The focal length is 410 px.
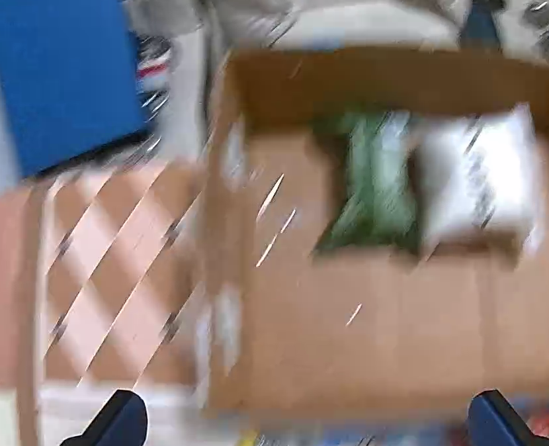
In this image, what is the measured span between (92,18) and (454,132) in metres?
0.694

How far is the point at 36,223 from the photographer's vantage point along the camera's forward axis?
15.13 inches

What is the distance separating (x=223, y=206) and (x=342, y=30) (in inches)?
27.41

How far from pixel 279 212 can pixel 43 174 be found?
649 millimetres

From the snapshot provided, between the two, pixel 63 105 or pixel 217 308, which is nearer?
pixel 217 308

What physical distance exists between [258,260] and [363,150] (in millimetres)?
125

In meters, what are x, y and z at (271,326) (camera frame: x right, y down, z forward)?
(-0.003, 0.084, 0.324)

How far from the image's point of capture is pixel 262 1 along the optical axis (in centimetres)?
76.8

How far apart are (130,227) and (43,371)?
168 mm

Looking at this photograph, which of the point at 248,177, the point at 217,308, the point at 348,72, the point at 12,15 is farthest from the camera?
the point at 12,15

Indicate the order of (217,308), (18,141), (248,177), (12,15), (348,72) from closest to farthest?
(217,308) < (348,72) < (248,177) < (12,15) < (18,141)

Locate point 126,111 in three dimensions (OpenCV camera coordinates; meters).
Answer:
(-0.284, -0.219, 0.724)

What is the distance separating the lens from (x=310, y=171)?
1.181 ft

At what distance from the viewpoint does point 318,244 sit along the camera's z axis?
1.117 ft

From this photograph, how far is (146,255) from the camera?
35.7cm

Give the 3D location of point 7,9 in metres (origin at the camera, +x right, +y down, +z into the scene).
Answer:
(-0.537, -0.444, 0.598)

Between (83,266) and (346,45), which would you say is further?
(83,266)

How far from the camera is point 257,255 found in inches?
13.54

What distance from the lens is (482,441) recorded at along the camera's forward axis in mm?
86

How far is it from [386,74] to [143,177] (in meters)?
0.242

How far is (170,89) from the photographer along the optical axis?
0.806 meters

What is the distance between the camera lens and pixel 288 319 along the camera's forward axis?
32.4 centimetres
